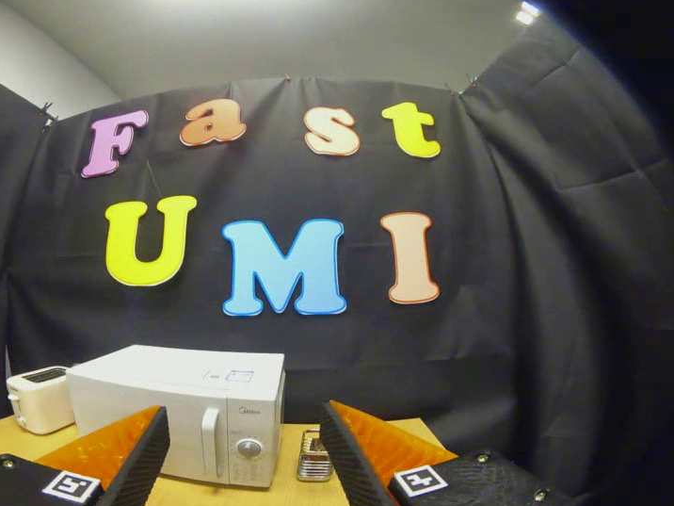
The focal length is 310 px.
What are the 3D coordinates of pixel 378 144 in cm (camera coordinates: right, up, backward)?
(16.8, 42.3, -99.5)

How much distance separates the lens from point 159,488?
0.302 m

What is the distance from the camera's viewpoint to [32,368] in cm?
57.6

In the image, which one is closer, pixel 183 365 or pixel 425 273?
pixel 183 365

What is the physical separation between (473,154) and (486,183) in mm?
135

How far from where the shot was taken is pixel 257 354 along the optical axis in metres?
0.675

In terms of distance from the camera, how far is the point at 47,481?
2.9 cm

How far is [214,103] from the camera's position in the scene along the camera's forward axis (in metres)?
0.953

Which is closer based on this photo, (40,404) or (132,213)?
(40,404)

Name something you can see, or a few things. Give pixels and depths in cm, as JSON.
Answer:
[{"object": "microwave", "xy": [184, 372], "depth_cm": 47.1}]

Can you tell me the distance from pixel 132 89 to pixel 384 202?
2.454m

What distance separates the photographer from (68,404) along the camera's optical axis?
0.418 meters

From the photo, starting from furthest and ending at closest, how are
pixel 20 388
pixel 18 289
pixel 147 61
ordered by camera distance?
pixel 147 61 → pixel 18 289 → pixel 20 388

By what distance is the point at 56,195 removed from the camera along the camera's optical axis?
0.755 meters

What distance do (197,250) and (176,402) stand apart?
546mm

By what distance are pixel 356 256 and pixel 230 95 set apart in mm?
832

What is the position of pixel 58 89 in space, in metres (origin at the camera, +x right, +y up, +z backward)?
(-1.816, 1.508, -1.179)

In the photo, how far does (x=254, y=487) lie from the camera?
382 millimetres
